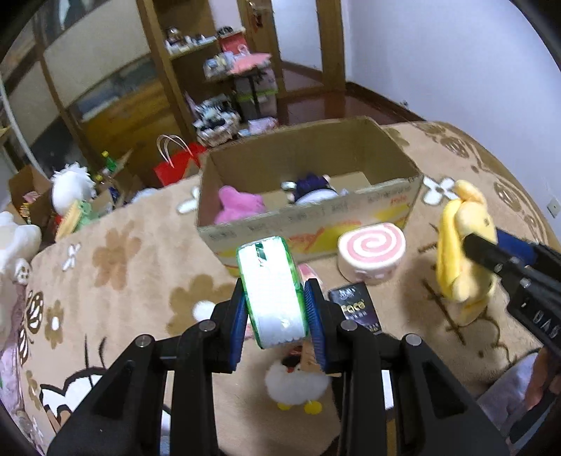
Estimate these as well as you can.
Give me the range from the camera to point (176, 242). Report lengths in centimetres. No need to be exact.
33 centimetres
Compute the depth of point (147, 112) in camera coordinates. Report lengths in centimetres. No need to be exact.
99 centimetres
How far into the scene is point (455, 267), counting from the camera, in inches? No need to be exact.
4 inches
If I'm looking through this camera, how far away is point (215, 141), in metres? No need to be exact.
1.12 metres
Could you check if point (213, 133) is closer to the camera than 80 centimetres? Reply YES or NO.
NO
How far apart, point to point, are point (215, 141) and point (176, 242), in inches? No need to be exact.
38 inches
